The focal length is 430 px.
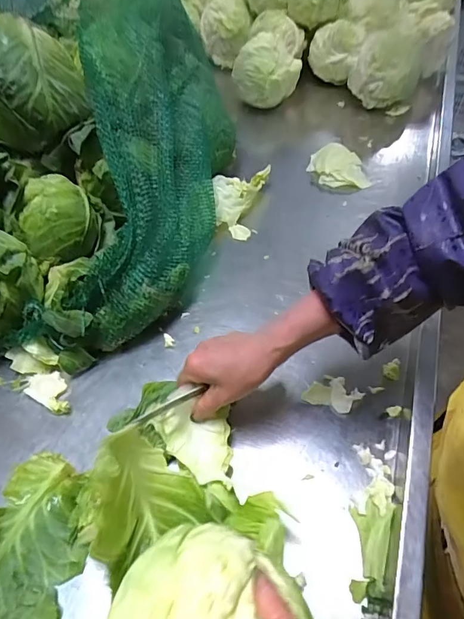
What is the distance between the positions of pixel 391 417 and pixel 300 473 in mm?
123

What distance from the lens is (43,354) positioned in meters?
0.515

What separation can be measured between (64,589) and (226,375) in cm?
24.3

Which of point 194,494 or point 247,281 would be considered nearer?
point 194,494

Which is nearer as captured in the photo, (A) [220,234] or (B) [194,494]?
(B) [194,494]

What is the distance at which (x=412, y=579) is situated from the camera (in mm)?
351

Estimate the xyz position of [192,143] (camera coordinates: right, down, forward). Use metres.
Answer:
(-0.055, -0.230, 0.601)

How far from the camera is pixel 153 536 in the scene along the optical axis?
1.291 ft

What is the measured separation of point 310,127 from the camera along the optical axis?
0.909 m

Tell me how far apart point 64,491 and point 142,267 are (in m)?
0.257

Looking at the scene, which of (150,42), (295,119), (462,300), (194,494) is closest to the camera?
(462,300)

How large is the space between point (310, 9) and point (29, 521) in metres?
1.038

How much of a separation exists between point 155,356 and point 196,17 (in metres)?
0.894

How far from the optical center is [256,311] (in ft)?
1.876

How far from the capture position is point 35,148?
601 mm

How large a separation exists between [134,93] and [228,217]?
0.213 meters

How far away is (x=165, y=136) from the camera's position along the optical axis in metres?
0.552

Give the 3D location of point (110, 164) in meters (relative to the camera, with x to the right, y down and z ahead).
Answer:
(-0.153, -0.183, 0.543)

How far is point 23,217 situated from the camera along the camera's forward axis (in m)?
0.552

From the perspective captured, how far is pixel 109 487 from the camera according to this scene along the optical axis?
1.089ft

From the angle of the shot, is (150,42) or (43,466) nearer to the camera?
(43,466)

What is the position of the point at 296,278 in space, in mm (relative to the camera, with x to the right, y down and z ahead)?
(91, -43, 604)

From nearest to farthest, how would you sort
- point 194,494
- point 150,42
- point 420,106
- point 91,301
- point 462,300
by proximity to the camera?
point 462,300 → point 194,494 → point 91,301 → point 150,42 → point 420,106
